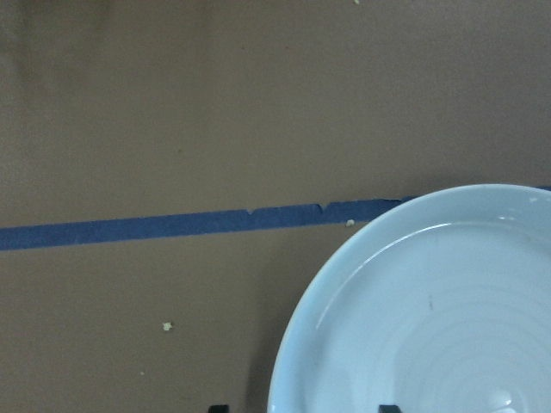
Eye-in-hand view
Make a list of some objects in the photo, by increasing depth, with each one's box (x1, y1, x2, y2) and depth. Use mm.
- white plate: [269, 185, 551, 413], 169 mm
- blue tape strip: [0, 197, 412, 250], 172 mm

